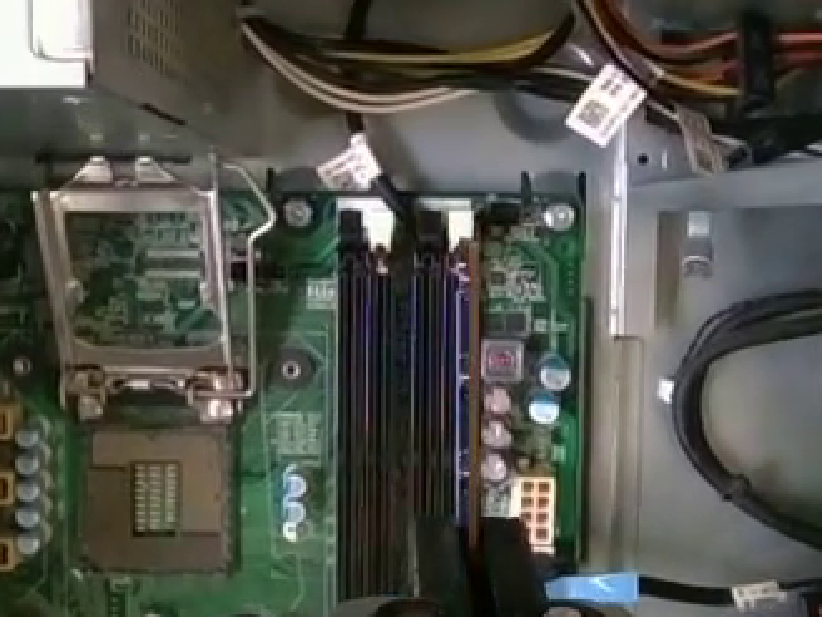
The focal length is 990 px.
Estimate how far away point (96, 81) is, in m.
0.13
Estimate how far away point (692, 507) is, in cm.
29.4
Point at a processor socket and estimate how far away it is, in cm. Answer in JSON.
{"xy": [151, 505], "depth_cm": 27.7}
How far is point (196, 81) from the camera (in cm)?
20.0
